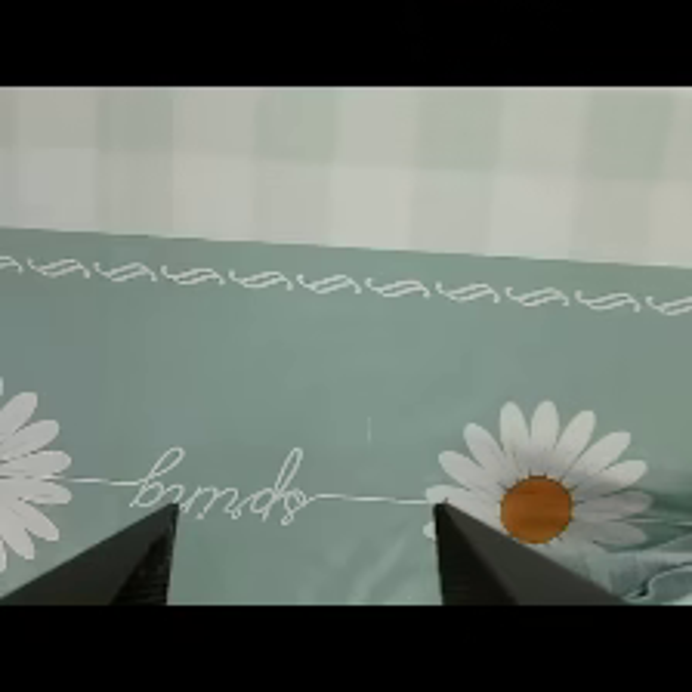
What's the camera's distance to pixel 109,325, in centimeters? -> 37.6
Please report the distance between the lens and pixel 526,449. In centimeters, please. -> 37.7
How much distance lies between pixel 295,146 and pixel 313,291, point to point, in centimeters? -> 7.2
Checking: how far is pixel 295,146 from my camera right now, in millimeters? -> 350
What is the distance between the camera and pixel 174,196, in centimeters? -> 35.9
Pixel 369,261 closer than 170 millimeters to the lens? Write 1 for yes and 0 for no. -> 0
